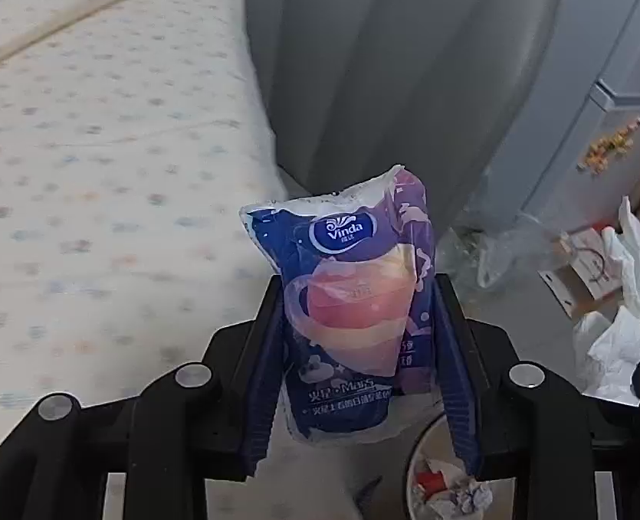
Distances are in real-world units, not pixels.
Point (568, 226) and point (437, 382) are 1208 mm apart.
Looking through the camera, point (568, 226) is about 1141 mm away.
Measured point to point, point (272, 187) and point (274, 65) are 399 mm apart.
Of the two, point (33, 246) and point (484, 6), the farther is point (484, 6).
Point (24, 325) and point (274, 65) differ in depth, and the closer of them is point (24, 325).
Point (272, 187) sits 269 mm from the camera.
Measured from the camera, point (437, 382) is 117 mm away.
